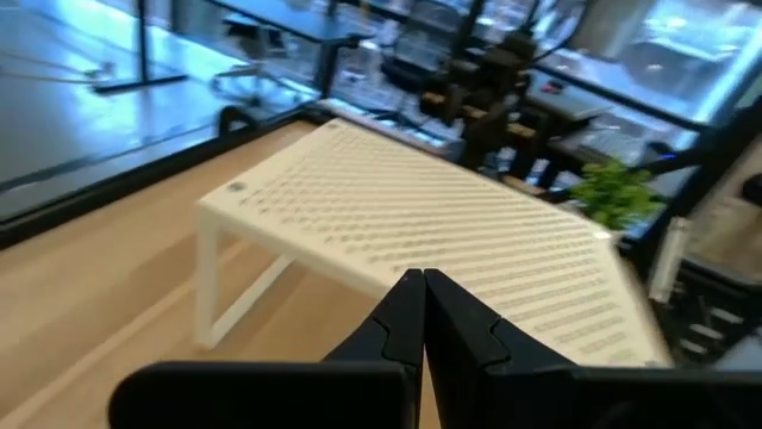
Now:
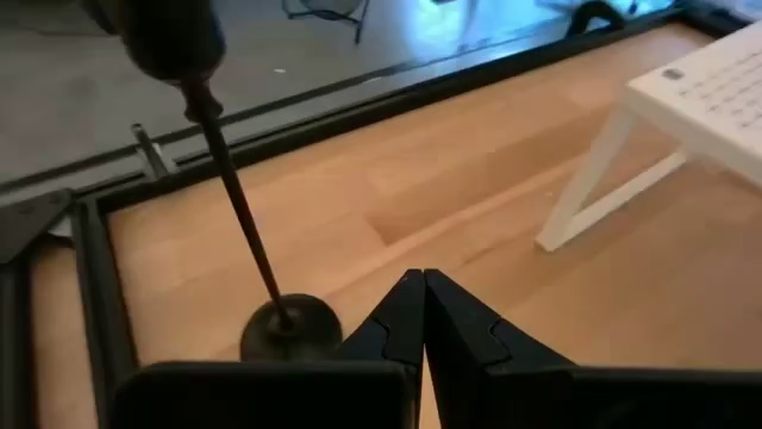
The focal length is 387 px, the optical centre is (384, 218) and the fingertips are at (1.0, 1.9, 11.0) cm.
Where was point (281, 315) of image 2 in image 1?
out of view
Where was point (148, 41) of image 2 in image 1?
out of view
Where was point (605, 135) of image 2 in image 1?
[202, 247]
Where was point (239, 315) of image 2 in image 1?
out of view
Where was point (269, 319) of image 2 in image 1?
out of view
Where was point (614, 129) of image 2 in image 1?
[206, 241]
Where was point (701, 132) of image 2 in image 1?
[256, 234]
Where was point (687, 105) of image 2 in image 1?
[245, 212]
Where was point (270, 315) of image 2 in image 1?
out of view
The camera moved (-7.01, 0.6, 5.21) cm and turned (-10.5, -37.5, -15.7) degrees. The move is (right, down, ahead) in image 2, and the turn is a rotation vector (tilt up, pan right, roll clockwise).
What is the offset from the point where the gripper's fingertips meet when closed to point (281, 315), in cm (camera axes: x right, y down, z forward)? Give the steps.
Match in image 1: out of view, so can't triangulate
Depth ≈ 23.9 cm
Right of the camera = (x − centre x) × depth / focal length = (281 − 384) × 23.9 / 387 = -6.4 cm
Down from the camera = (y − centre y) × depth / focal length = (315 − 218) × 23.9 / 387 = 6.0 cm
From the fingertips = (right, down, depth) − fingertips = (-6.4, 6.0, 23.9) − (1.0, 1.9, 11.0) = (-7.4, 4.1, 12.9) cm
Between the fingers? no
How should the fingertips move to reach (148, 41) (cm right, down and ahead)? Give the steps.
Match in image 1: out of view, so can't triangulate
Depth ≈ 9.2 cm
Right of the camera ≈ -5.7 cm
Down from the camera ≈ -4.3 cm
From the fingertips = (right, down, depth) − fingertips = (-5.7, -4.3, 9.2) − (1.0, 1.9, 11.0) = (-6.7, -6.2, -1.8) cm
Between the fingers? no
